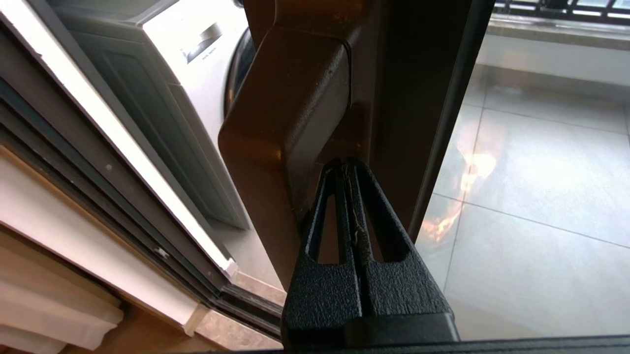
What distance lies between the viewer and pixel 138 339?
42.04 inches

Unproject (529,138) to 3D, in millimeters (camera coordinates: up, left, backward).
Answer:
(171, -897, -1327)

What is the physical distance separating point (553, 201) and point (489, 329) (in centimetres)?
54.5

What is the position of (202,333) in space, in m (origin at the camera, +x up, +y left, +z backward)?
(-0.516, 0.384, -1.046)

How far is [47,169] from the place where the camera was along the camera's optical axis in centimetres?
48.9

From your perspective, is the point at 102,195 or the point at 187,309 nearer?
the point at 102,195

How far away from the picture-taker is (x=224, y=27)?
2.378ft

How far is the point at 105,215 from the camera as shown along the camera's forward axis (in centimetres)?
61.6

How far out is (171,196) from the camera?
785mm

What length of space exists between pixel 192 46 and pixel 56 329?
86.1 centimetres

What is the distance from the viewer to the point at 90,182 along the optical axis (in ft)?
1.851

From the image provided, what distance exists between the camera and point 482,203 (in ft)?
3.961

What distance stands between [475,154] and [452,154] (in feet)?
0.298

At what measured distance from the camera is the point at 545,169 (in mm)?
1240

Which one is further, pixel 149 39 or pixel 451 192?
pixel 451 192

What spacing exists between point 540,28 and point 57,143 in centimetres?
166.1

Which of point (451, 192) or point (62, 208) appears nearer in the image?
point (62, 208)

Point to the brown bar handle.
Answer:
(291, 107)
